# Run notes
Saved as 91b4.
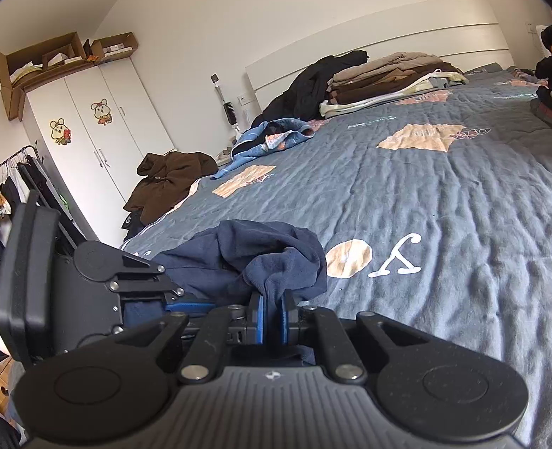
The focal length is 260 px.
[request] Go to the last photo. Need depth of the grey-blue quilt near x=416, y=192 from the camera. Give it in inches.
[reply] around 13.2 in
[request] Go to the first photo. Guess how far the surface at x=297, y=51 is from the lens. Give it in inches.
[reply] around 56.0 in
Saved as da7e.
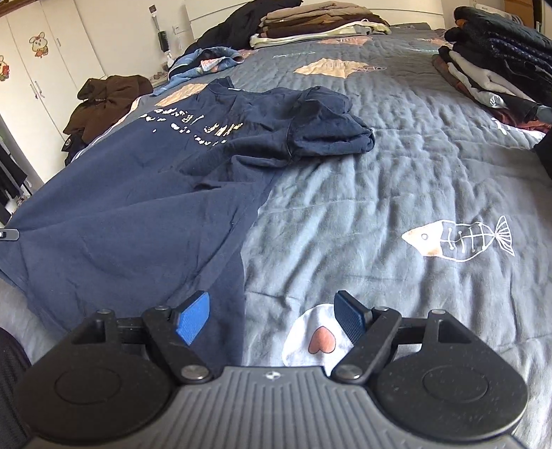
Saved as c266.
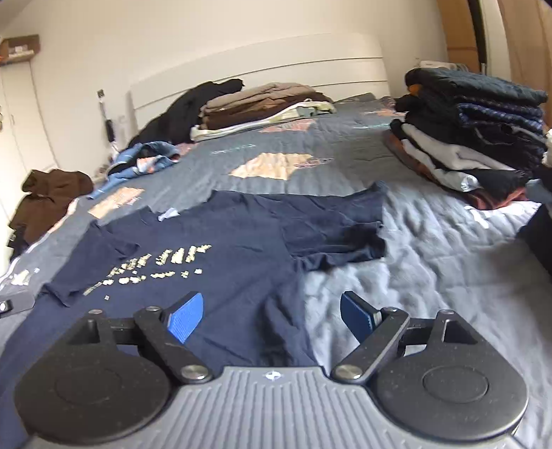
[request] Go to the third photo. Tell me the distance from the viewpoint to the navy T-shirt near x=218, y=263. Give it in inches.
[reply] around 14.0 in
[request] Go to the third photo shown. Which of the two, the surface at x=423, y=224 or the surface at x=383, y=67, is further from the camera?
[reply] the surface at x=383, y=67
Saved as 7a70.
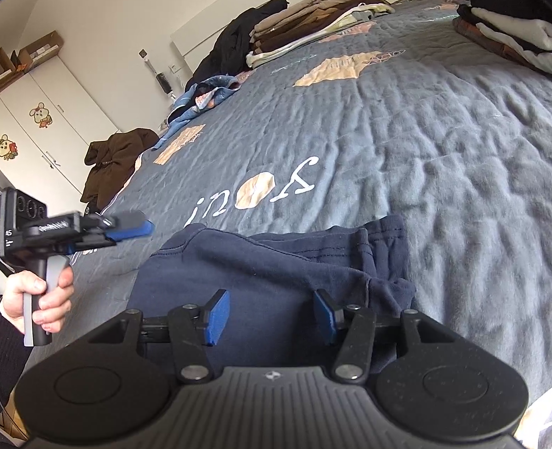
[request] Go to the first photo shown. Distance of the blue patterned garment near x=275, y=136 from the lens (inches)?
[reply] around 37.7 in
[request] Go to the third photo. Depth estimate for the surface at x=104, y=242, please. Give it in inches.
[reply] around 17.8 in
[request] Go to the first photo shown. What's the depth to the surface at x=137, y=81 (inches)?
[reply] around 82.6 in
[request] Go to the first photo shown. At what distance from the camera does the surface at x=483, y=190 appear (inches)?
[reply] around 10.2 in
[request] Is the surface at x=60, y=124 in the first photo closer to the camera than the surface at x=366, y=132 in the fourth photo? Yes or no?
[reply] no
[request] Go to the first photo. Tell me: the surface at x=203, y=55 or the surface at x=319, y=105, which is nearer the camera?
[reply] the surface at x=319, y=105
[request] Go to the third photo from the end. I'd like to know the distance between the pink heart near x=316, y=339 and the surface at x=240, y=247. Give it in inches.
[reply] around 4.8 in
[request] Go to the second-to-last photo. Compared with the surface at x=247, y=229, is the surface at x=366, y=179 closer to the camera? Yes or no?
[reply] no
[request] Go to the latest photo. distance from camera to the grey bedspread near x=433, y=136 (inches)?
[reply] around 8.7 in
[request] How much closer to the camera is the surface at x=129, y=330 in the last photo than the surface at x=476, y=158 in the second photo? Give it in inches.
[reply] 8.4 in
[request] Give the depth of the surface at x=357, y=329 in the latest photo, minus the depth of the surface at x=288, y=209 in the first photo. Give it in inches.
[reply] -15.2 in
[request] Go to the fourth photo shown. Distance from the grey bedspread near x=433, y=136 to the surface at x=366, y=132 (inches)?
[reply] around 3.4 in
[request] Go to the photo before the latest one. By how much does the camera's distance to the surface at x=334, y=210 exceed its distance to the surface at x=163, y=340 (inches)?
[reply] around 13.0 in
